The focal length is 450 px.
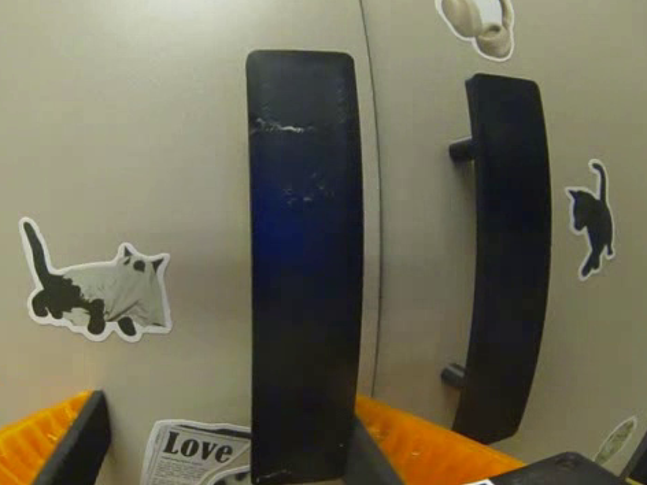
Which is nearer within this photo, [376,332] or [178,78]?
[178,78]

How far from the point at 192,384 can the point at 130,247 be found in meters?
0.059

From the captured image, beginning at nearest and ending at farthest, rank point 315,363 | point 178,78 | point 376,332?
1. point 315,363
2. point 178,78
3. point 376,332

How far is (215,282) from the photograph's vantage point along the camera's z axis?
14.1 cm

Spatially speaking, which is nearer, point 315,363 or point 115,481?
point 315,363

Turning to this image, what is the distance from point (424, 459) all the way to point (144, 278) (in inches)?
4.23

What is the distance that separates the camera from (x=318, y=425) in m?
0.113

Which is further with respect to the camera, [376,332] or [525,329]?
[376,332]

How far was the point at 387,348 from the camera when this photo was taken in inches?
6.33

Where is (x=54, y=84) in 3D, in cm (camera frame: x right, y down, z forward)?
(-9.1, -6.2, 12.1)

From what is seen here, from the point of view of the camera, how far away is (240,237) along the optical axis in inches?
5.61

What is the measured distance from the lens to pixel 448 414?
172 mm

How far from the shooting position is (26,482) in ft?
0.236

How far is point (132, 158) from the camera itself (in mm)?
130

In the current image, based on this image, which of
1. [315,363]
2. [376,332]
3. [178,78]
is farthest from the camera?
[376,332]

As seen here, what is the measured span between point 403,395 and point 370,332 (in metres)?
0.036

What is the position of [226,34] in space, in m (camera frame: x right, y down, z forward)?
(-0.031, -0.083, 0.136)

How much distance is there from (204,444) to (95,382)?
0.049m

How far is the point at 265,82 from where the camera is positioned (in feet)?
0.330

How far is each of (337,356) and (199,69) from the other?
113 millimetres

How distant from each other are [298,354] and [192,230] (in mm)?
59

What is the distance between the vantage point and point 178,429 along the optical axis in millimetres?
142

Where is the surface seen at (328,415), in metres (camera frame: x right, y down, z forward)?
(0.004, 0.054, 0.113)
